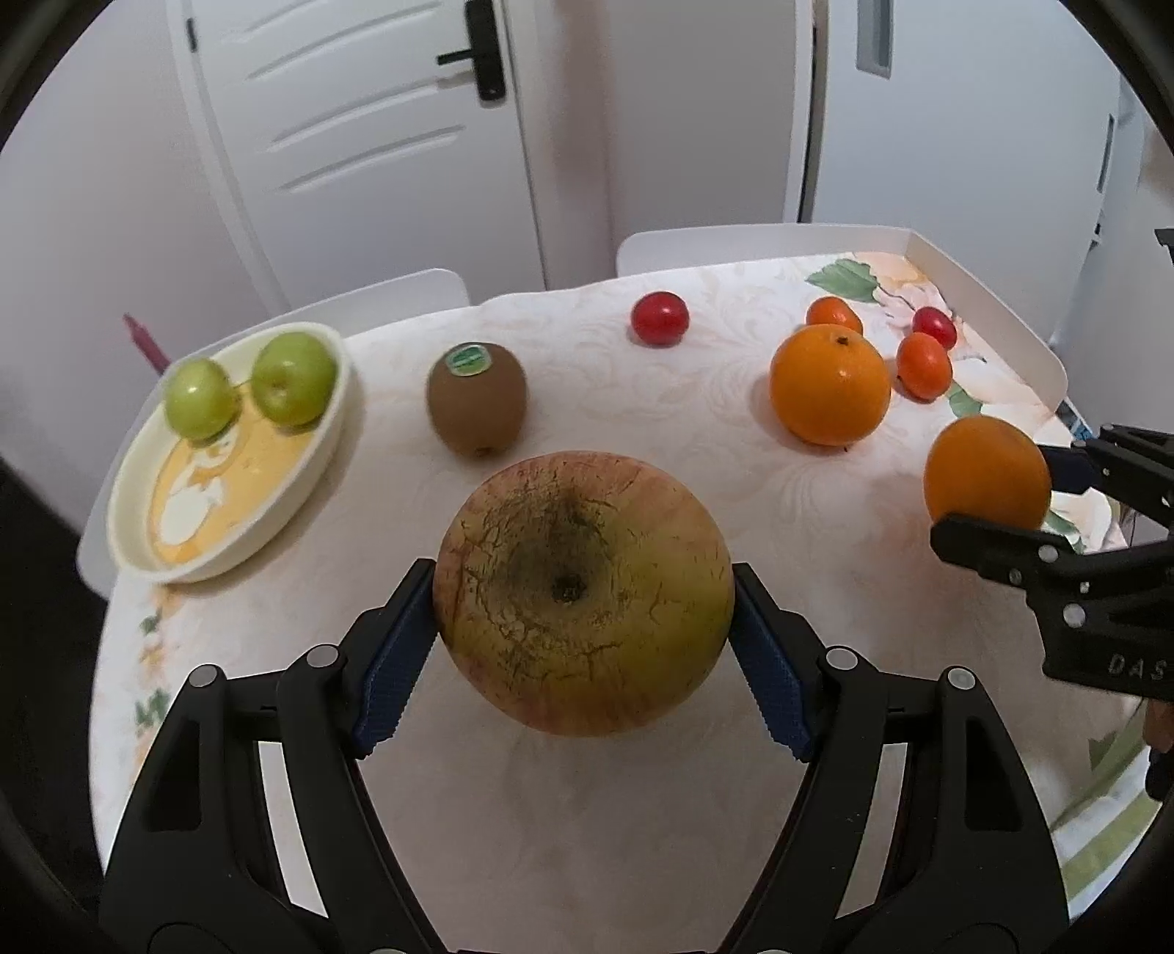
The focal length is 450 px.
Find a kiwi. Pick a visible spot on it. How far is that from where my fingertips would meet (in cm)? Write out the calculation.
Where the fingertips would meet: pixel (583, 566), depth ~ 13.1 cm
Kiwi: pixel (478, 401), depth ~ 18.8 cm
Forward = object depth - fingertip depth = 18.8 - 13.1 = 5.7 cm
Right of the fingertips ~ -4.5 cm
Down from the fingertips ~ -5.5 cm
Straight-line distance = sqrt(forward**2 + right**2 + down**2) = sqrt(5.7**2 + (-4.5)**2 + (-5.5)**2) = 9.1 cm
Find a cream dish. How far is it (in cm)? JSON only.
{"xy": [251, 489], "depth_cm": 19.9}
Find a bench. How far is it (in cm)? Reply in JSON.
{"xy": [588, 808], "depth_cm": 10.9}
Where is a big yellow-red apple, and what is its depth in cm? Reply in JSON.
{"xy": [584, 588], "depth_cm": 8.4}
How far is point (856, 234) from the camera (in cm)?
28.2
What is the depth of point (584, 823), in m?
0.105
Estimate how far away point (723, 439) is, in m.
0.201
